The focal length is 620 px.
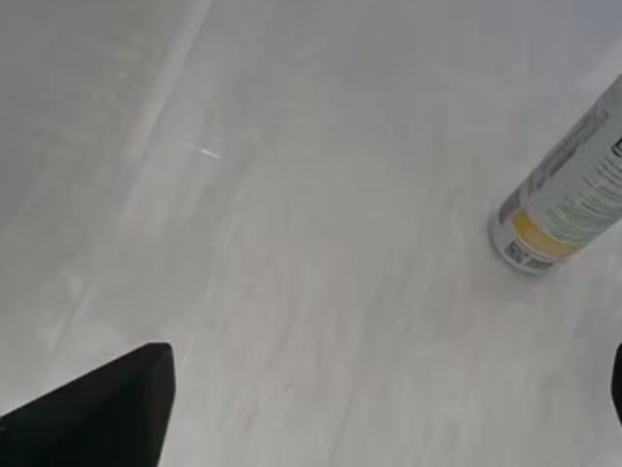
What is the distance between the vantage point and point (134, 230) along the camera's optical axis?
0.374 meters

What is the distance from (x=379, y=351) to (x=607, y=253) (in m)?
0.198

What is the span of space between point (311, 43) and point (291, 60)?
2.5 centimetres

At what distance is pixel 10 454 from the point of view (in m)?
0.067

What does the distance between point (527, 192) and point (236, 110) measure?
200mm

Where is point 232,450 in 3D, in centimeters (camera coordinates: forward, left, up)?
(32.8, 4.2, -11.7)

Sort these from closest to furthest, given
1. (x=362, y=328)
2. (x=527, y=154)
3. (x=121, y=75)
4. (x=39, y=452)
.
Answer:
(x=39, y=452), (x=362, y=328), (x=121, y=75), (x=527, y=154)

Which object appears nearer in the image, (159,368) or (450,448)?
(159,368)

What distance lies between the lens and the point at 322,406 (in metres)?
0.349

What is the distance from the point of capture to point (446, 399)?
14.48 inches

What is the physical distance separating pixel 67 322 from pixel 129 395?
0.904 feet

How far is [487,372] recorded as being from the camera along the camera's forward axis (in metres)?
0.382

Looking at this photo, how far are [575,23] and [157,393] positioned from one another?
56.8 centimetres

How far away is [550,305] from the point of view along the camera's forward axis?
1.359ft

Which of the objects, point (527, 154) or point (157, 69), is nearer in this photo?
point (157, 69)

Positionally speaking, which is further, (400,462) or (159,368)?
(400,462)

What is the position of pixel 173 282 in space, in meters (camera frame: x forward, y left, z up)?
(0.365, 0.080, -0.029)

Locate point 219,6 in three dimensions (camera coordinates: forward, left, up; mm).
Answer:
(471, 68, 168)

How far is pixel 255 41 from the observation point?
0.464 m

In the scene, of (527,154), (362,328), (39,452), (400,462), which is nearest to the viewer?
(39,452)

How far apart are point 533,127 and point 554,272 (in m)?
0.126

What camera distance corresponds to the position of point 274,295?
0.374 meters

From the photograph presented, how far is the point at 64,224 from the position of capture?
36.7 centimetres
